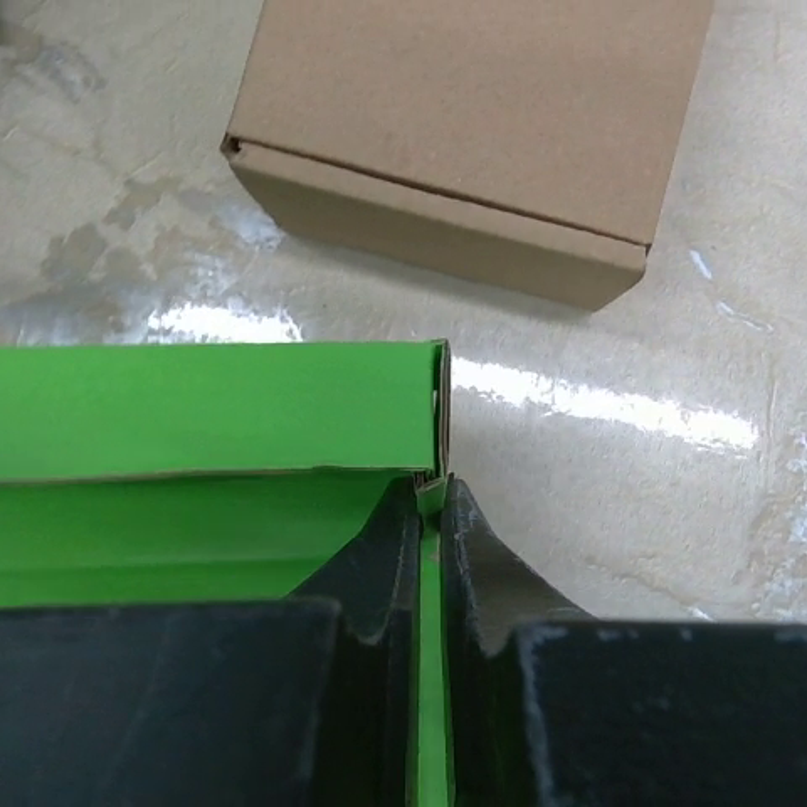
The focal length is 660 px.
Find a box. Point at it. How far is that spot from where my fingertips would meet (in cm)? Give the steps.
Where the fingertips would meet: pixel (430, 493), depth ≈ 14.9 cm
Box: pixel (488, 142), depth ≈ 13.5 cm
Ahead = object depth − fingertip depth = 13.5 − 14.9 = -1.4 cm
Right of the fingertips ≈ 1.2 cm
Down from the fingertips ≈ -7.3 cm
Distance = √(ahead² + right² + down²) = √((-1.4)² + 1.2² + (-7.3)²) = 7.5 cm
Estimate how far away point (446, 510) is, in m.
0.121
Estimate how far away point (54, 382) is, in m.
0.106
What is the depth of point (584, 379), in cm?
18.5
